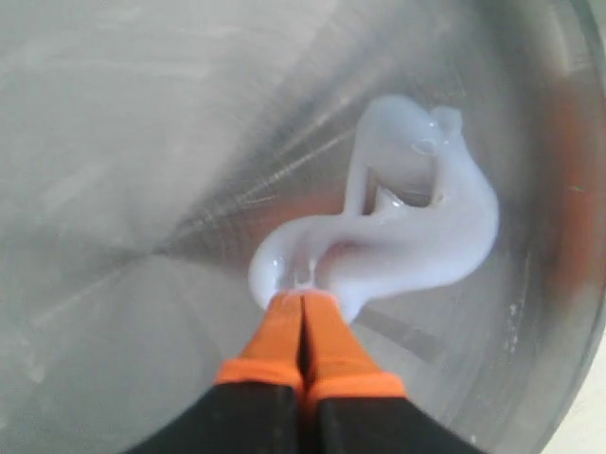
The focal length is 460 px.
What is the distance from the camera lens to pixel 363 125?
0.128 m

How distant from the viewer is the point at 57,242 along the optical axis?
0.132m

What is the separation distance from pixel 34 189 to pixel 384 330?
10.9cm

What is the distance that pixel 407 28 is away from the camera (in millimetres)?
122

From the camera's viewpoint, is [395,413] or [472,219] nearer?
[395,413]

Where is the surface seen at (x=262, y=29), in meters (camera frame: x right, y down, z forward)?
(-0.010, -0.045, 0.121)

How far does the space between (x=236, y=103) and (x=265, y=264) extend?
0.046m

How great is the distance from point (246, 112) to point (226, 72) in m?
0.011

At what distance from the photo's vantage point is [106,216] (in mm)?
131

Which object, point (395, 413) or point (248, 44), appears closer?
point (395, 413)

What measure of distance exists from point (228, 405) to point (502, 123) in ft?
0.337

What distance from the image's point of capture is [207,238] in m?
0.134

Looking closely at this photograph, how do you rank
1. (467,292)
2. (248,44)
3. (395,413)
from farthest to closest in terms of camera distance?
(467,292), (248,44), (395,413)

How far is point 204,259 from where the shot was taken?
0.445 ft

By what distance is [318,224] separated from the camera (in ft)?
0.440

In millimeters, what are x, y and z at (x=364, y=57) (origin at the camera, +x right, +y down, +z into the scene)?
(17, -39, 124)

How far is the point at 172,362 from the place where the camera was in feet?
0.469

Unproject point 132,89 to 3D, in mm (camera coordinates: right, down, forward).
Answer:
(-44, -31, 123)

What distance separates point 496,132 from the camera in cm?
12.9

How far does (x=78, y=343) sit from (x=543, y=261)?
139 millimetres

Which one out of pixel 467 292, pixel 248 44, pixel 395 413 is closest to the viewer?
pixel 395 413

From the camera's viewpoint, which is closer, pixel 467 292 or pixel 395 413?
pixel 395 413
